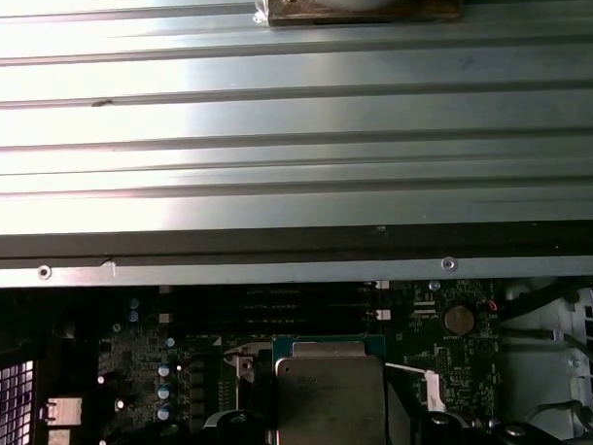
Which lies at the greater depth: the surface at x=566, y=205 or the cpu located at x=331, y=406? surface at x=566, y=205
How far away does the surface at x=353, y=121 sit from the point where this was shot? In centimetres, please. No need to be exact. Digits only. 30
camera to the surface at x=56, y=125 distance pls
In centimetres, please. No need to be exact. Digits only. 32
